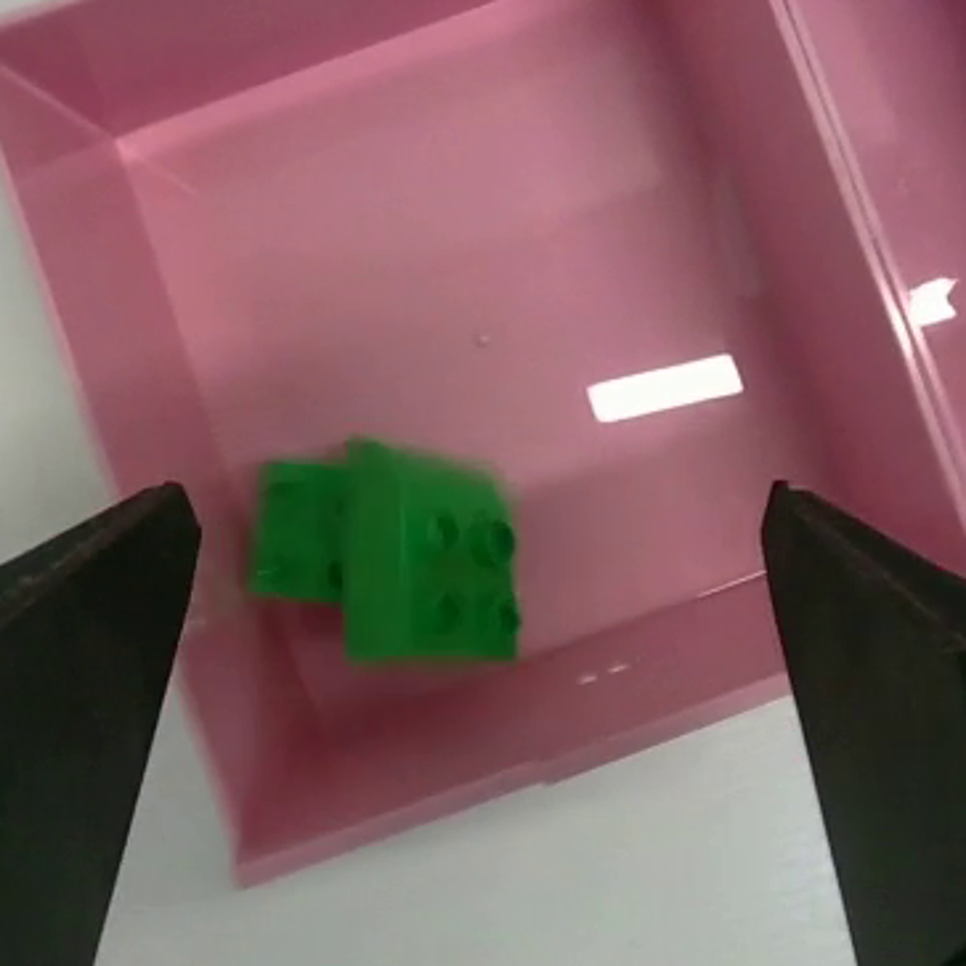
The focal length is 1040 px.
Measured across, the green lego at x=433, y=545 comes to 0.036 metres.
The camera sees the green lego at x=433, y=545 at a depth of 0.214 metres.
